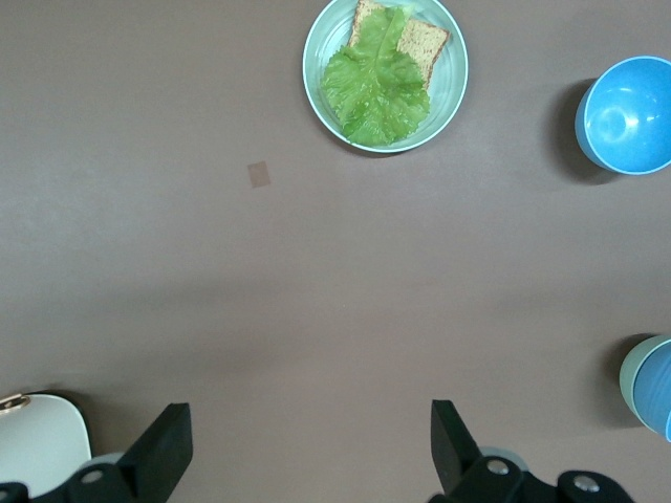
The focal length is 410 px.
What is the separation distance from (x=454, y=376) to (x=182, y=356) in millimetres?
366

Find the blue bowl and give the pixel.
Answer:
(661, 397)

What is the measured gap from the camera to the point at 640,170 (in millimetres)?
488

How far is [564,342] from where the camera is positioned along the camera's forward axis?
549 mm

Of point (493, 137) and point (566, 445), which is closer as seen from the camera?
point (493, 137)

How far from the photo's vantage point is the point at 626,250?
1.758 ft

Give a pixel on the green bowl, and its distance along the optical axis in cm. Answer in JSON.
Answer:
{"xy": [631, 380], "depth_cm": 50.9}

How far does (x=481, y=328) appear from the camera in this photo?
54.4cm

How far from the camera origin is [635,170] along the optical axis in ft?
1.609

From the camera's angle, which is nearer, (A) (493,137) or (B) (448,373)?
(A) (493,137)

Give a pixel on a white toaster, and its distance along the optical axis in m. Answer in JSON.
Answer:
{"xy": [37, 453], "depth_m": 0.446}

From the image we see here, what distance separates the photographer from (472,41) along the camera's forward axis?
500mm

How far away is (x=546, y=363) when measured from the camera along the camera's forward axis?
0.552 metres

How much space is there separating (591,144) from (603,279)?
183 millimetres

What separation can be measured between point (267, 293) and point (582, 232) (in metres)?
0.422

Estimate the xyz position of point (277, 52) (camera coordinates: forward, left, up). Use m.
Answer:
(0.495, 0.075, 0.249)

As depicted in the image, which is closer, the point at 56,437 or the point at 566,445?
the point at 56,437

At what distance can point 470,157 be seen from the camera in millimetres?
517

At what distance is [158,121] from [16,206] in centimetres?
21.3

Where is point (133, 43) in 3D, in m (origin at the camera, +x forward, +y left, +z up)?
(0.489, 0.249, 0.259)
